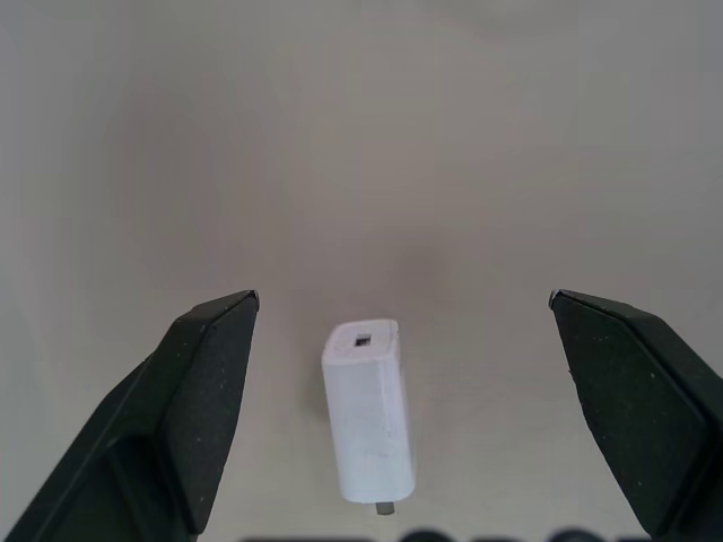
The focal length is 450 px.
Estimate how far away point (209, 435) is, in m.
0.072
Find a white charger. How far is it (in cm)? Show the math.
Location: (367, 412)
Endpoints: (357, 321), (377, 504)
Size in the image = √((377 - 357)² + (504 - 321)²) = 184 px
Physical size ≈ 6.0 cm
Depth = focal length × physical size / size in the image = 450 × 6.0 / 184 = 14.7 cm
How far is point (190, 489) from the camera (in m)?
0.065
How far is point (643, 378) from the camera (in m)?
0.069
